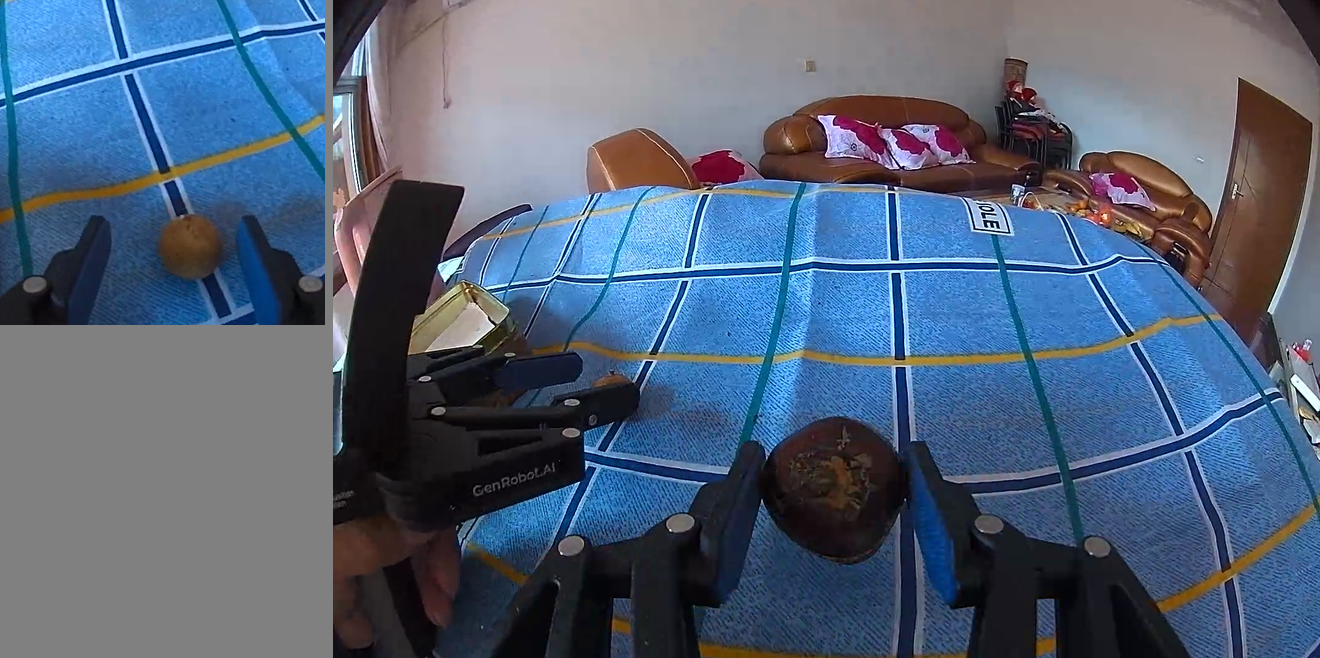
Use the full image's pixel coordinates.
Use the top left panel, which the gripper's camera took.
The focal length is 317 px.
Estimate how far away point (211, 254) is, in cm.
11.6
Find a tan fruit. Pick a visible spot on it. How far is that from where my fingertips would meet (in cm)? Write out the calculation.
Where the fingertips would meet: pixel (171, 226), depth ≈ 13.1 cm
Tan fruit: pixel (190, 245), depth ≈ 11.6 cm
Ahead = object depth − fingertip depth = 11.6 − 13.1 = -1.5 cm
Right of the fingertips ≈ 0.7 cm
Down from the fingertips ≈ 0.4 cm
Straight-line distance = √(ahead² + right² + down²) = √((-1.5)² + 0.7² + 0.4²) = 1.7 cm
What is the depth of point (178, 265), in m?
0.116
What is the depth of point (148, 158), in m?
0.161
